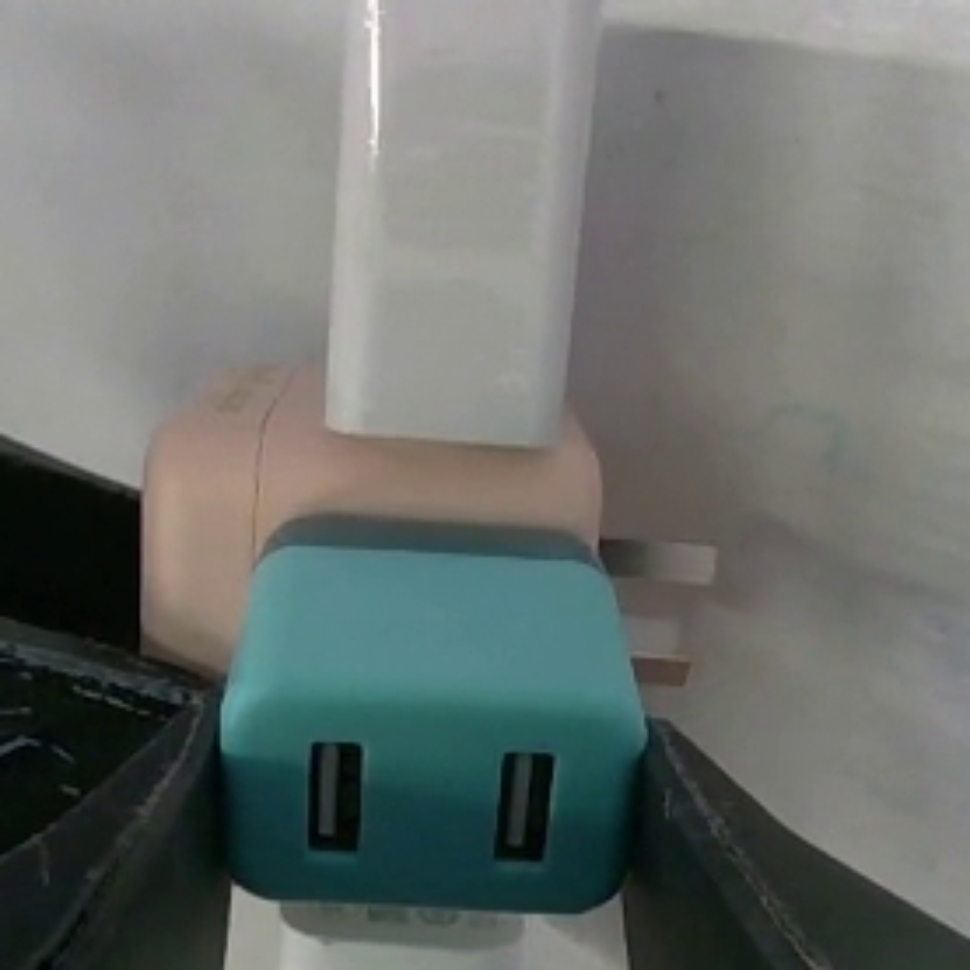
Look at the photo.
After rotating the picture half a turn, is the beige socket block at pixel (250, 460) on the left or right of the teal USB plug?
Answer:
Right.
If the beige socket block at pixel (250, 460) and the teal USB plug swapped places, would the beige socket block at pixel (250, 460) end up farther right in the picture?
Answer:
Yes.
